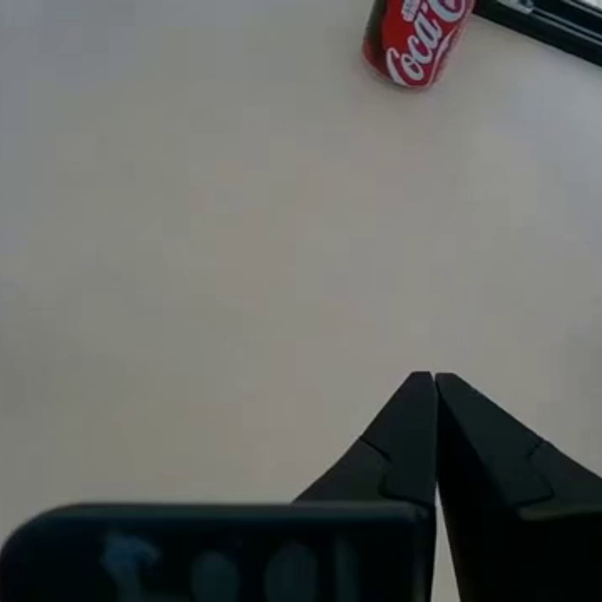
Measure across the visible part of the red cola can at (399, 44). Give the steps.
Actual size ~ 6.6 cm
Edges: (363, 44), (454, 44)
Size in pixels = 454 - 363 = 91 px
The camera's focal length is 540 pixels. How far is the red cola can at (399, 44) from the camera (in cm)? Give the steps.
Depth = focal length * actual size / size in pixels = 540 * 6.6 / 91 = 39.2 cm
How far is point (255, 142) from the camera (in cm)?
33.4
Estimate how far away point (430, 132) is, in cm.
39.2
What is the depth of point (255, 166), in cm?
32.4
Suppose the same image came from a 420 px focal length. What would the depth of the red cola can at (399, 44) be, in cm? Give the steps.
Depth = focal length * actual size / size in pixels = 420 * 6.6 / 91 = 30.5 cm
